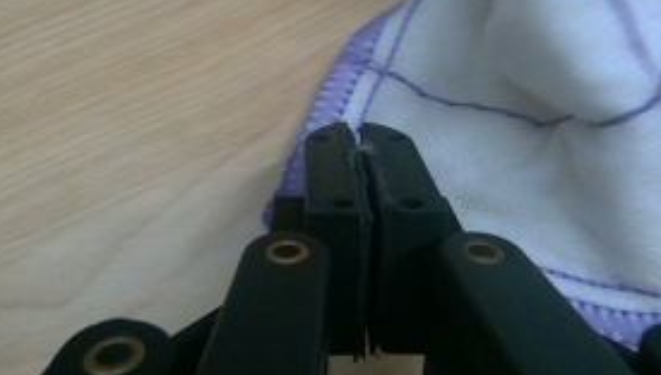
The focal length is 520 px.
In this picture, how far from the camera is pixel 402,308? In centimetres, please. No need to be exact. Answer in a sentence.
The range from the camera to pixel 402,308 is 8 cm.
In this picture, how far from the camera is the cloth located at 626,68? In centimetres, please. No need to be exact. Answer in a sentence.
The range from the camera to the cloth located at 626,68 is 10 cm.
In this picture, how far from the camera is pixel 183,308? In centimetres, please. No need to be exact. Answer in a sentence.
The range from the camera to pixel 183,308 is 11 cm.
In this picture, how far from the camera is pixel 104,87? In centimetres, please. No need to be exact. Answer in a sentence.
The range from the camera to pixel 104,87 is 13 cm.
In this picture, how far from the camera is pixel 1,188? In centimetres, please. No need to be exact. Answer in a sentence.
The range from the camera to pixel 1,188 is 12 cm.
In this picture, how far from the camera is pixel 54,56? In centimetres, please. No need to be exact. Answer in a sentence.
The range from the camera to pixel 54,56 is 13 cm.
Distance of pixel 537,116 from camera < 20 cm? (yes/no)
Yes
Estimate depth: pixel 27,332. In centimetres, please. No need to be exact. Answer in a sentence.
Pixel 27,332 lies at roughly 11 cm from the camera.
